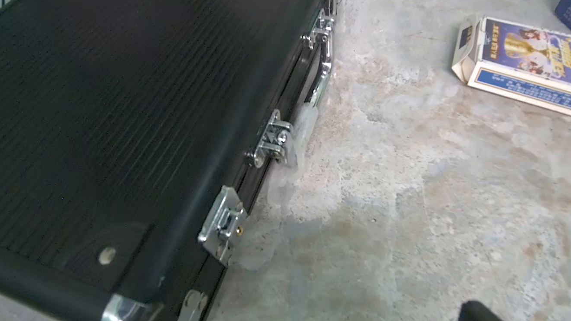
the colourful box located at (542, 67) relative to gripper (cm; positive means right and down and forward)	17.4, -3.8, 16.0
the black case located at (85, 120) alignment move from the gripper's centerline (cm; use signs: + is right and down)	-11.9, -3.1
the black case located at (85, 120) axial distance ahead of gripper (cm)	8.0
